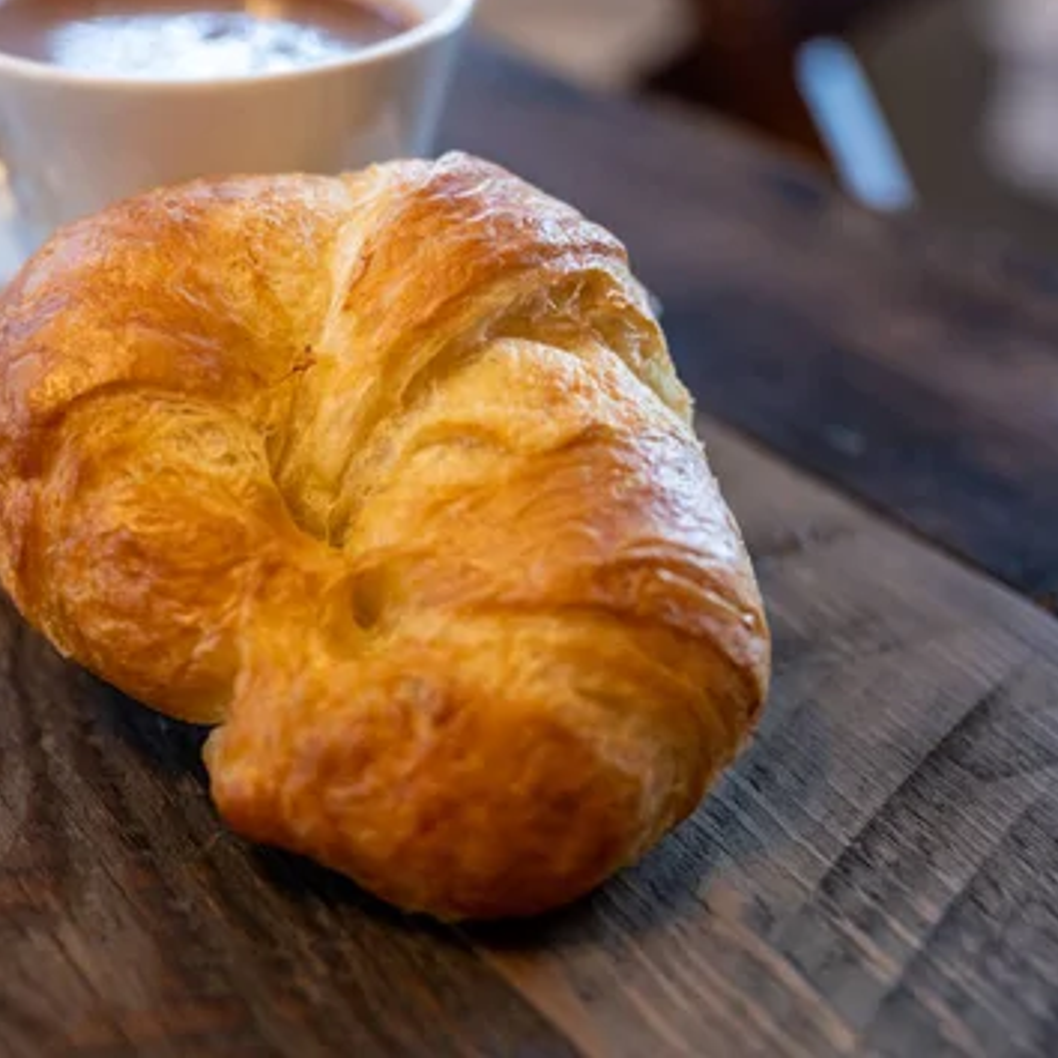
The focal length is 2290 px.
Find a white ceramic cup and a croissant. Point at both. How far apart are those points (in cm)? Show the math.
White ceramic cup: at (130, 115), depth ≈ 38.8 cm
Croissant: at (375, 521), depth ≈ 31.7 cm
Difference in the image plane ≈ 7.6 cm
Depth difference = 38.8 - 31.7 = 7.1 cm
Distance = sqrt(difference in the image plane^2 + depth difference^2) = sqrt(7.6^2 + 7.1^2) = 10.4 cm
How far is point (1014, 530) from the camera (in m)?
0.400
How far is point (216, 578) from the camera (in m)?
0.314
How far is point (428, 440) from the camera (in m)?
0.319
